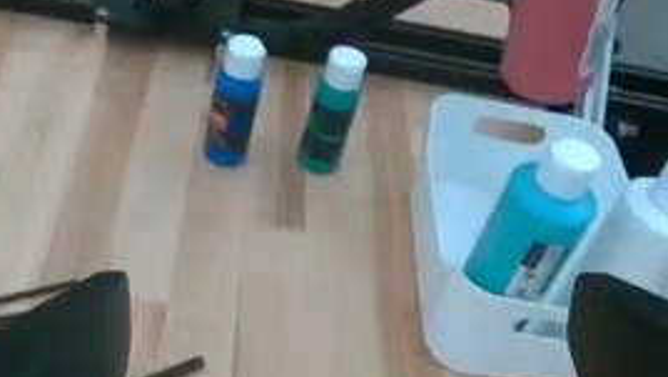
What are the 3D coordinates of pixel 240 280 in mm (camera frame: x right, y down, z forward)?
(-62, 60, 531)

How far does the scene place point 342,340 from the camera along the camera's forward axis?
51.4 cm

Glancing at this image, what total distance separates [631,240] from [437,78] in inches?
13.24

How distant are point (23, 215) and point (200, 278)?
4.95 inches

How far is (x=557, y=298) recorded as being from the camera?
0.482m

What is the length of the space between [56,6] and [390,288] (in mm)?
385

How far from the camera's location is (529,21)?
0.383 meters

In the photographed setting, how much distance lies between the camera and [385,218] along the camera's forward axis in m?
0.607

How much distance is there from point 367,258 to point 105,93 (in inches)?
9.85

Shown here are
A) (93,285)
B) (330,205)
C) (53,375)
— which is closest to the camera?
(53,375)

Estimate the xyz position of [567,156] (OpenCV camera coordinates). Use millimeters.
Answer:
(120, -17, 423)

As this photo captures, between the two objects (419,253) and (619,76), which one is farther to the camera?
(619,76)

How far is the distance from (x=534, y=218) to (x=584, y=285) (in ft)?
1.091

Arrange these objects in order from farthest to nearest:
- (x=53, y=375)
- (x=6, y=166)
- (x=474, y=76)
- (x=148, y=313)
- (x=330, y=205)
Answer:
(x=474, y=76) → (x=330, y=205) → (x=6, y=166) → (x=148, y=313) → (x=53, y=375)

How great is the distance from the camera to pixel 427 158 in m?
0.577

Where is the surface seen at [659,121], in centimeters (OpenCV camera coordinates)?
(30.0, -6.3, 76.1)

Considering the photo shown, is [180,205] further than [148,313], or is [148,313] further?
[180,205]

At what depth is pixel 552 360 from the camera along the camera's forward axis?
19.66 inches

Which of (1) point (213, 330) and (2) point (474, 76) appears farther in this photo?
(2) point (474, 76)

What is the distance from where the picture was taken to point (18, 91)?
616 millimetres

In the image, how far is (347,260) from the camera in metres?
0.565

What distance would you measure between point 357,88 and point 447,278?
16.6 centimetres

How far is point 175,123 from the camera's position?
2.075ft
